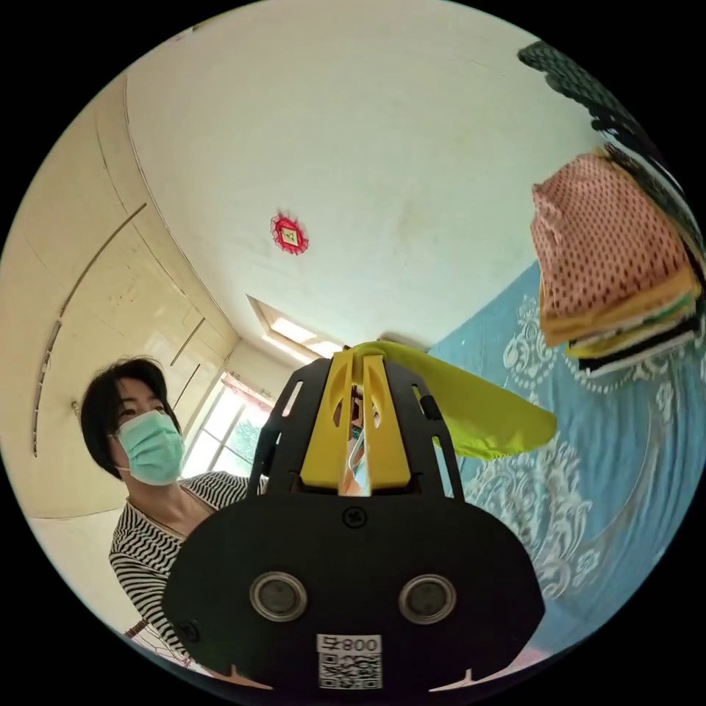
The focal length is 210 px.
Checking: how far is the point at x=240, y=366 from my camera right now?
approximately 4.94m
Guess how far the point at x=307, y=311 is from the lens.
approximately 2.37m
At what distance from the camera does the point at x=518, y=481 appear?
approximately 0.34m
